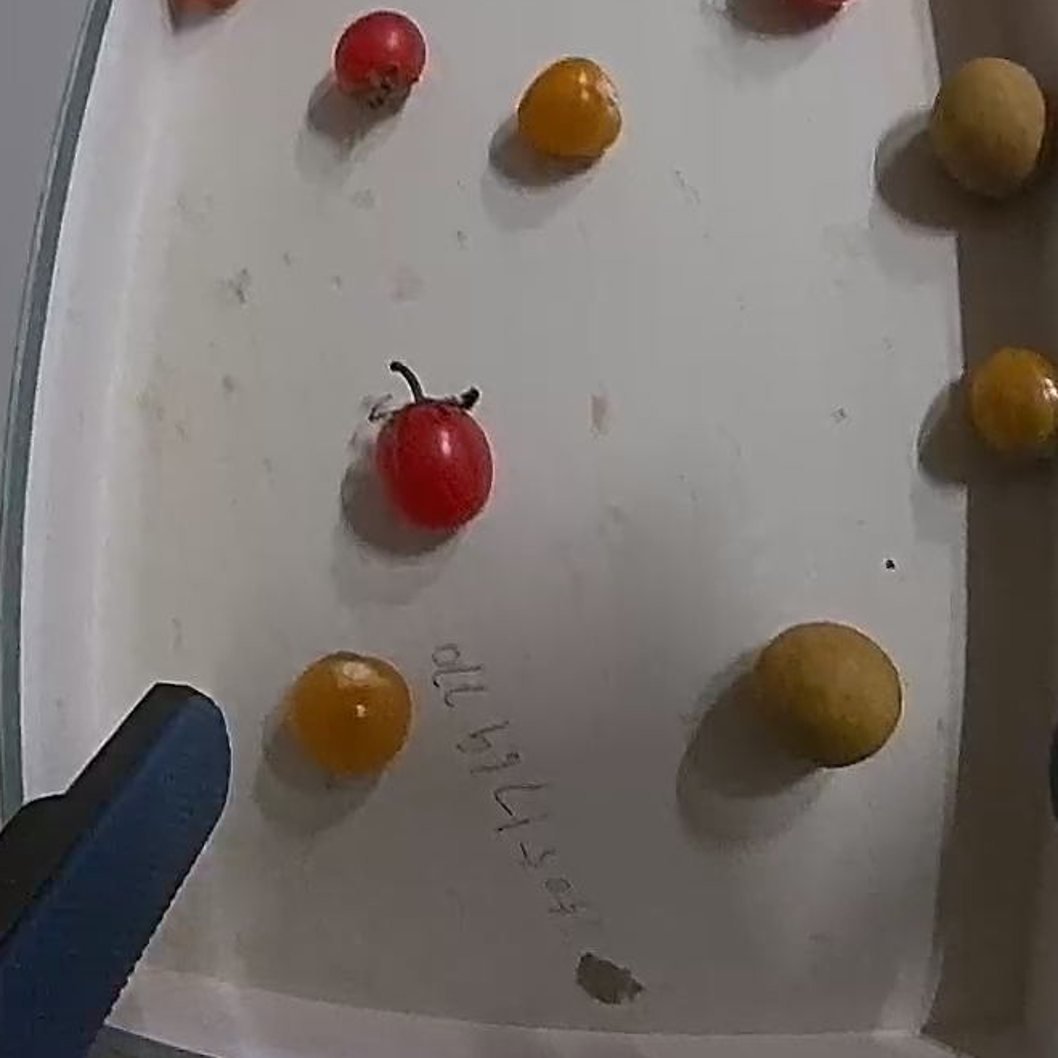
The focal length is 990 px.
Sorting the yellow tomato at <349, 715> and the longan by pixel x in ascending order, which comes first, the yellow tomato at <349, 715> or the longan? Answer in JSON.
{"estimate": "the yellow tomato"}
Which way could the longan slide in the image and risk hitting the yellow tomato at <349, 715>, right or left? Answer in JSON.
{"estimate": "left"}
